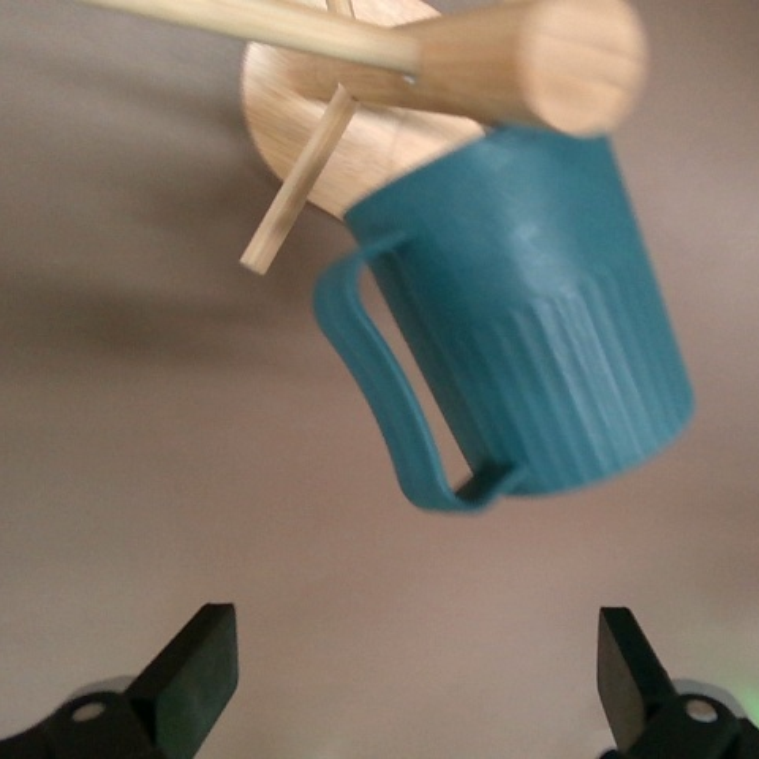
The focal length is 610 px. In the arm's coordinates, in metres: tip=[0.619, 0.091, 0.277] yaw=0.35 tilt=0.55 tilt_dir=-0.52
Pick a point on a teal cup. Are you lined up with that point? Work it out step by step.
Teal cup: pixel (505, 253)
Going straight down, the gripper lands at: (279, 289)
Offset right in the image ≈ 0.035 m
Offset up in the image ≈ 0.088 m
Image right, in the arm's axes = (cos(yaw), sin(yaw)) = (cos(0.35), sin(0.35)) = (0.939, 0.343)
Image up, in the arm's axes = (-sin(yaw), cos(yaw)) = (-0.343, 0.939)
Move = offset right × image right + offset up × image up = 0.035 × (0.939, 0.343) + 0.088 × (-0.343, 0.939) = (0.003, 0.095) m
Goal = tip + move = (0.619, 0.091) + (0.003, 0.095) = (0.622, 0.186) m
Distance to move = √(0.003² + 0.095²) = 0.095 m
Lined up (within 0.02 m)? 0.095 ≥ 0.02, so no
